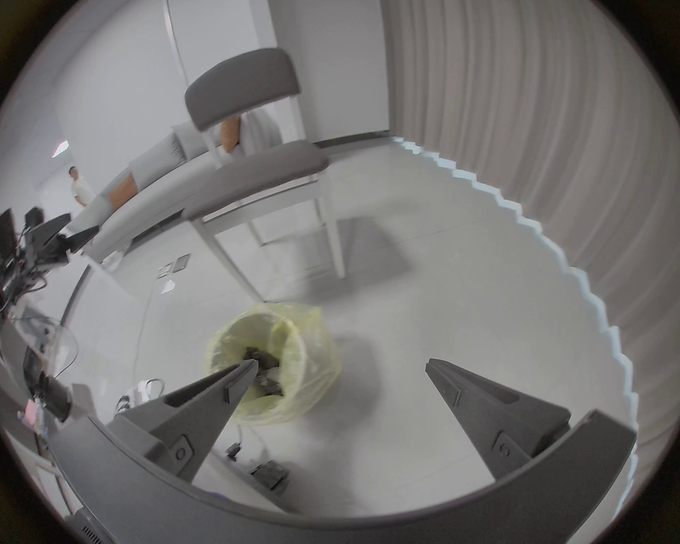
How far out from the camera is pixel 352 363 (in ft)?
1.68

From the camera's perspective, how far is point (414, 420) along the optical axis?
1.264 feet

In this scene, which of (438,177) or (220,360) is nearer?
(220,360)

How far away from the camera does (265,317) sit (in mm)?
376

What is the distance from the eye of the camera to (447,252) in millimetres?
714

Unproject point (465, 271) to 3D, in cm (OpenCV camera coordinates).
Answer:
(49.8, -0.5, 64.3)

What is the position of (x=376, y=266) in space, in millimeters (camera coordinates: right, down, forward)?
(146, -26, 723)

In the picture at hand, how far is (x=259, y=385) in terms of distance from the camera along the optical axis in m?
0.39

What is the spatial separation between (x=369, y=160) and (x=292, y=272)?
1.28m

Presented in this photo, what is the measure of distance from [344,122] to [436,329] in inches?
86.36

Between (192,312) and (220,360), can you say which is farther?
(192,312)

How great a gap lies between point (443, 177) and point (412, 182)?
0.27 meters

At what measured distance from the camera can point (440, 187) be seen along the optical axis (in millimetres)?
1049

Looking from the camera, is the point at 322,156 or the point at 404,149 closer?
the point at 322,156

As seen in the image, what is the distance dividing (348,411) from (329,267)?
0.52m

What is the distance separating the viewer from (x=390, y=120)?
171.5 centimetres

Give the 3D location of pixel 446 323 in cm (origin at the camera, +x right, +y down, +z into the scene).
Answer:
(34.8, 16.5, 53.7)

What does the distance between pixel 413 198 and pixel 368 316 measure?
0.78m

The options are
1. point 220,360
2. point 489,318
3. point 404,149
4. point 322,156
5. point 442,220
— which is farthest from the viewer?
point 404,149

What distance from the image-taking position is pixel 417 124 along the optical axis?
1.33 m

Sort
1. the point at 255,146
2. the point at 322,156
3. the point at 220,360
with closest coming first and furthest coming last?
the point at 220,360 → the point at 322,156 → the point at 255,146

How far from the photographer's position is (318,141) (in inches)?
71.29

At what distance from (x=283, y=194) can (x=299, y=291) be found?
0.39m
